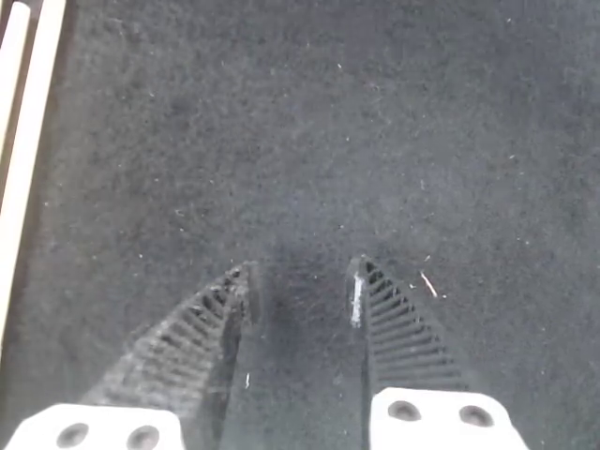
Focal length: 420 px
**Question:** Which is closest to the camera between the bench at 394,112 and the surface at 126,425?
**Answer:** Between the bench at 394,112 and the surface at 126,425, the lens is nearest to the surface at 126,425.

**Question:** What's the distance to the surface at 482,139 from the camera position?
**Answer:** The range from the camera to the surface at 482,139 is 0.140 metres.

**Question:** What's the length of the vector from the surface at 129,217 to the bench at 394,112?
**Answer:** Measured point to point, the surface at 129,217 and the bench at 394,112 are 0.091 metres apart.

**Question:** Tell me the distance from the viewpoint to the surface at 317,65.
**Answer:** The surface at 317,65 lies at roughly 0.138 metres from the camera.

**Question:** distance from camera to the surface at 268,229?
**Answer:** The camera sees the surface at 268,229 at a depth of 0.135 metres.

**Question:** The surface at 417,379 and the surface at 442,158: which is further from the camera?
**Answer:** Measured from the camera, the farther of the surface at 417,379 and the surface at 442,158 is the surface at 442,158.

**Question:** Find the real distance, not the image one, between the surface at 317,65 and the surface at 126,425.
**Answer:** As the crow flies, the surface at 317,65 to the surface at 126,425 is 0.113 metres.

